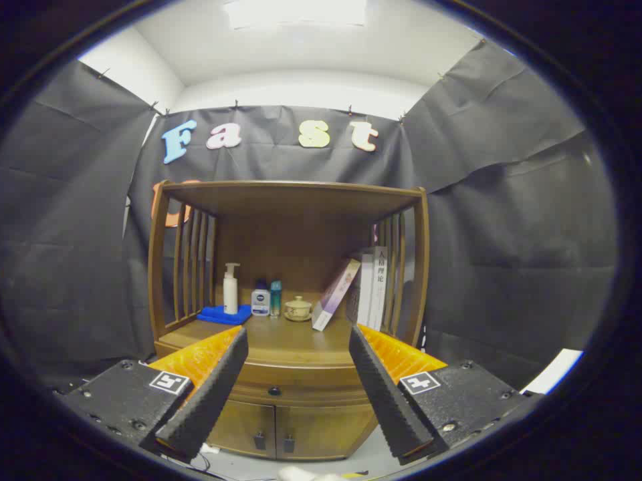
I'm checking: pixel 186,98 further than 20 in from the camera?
yep
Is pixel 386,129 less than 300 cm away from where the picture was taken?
yep
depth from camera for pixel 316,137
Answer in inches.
51.7
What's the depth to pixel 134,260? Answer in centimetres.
95.6
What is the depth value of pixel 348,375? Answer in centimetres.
35.5
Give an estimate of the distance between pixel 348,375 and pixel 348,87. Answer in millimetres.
2117
